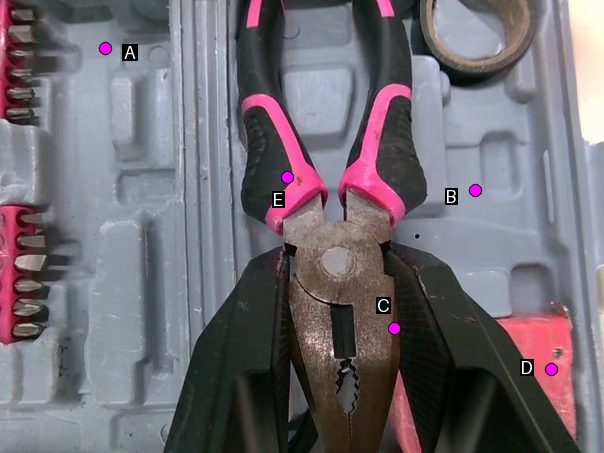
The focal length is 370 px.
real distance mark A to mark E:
0.103 m
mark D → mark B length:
0.061 m
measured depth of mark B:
0.129 m
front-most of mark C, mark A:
Mark C
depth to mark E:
0.093 m
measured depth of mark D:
0.113 m
